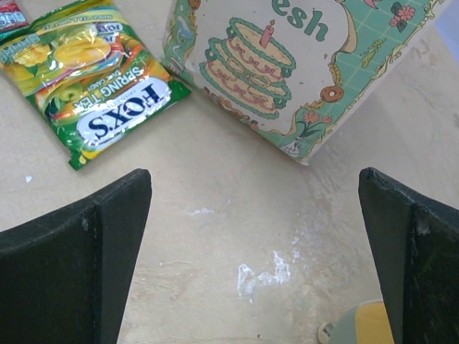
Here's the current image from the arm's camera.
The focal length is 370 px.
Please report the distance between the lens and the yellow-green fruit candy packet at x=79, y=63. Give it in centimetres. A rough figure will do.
36 centimetres
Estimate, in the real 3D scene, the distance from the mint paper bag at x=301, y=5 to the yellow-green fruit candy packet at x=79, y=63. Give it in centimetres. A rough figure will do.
23 centimetres
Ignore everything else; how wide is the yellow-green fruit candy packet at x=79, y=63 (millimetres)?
124 millimetres
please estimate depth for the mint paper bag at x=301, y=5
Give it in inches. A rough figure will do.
11 inches
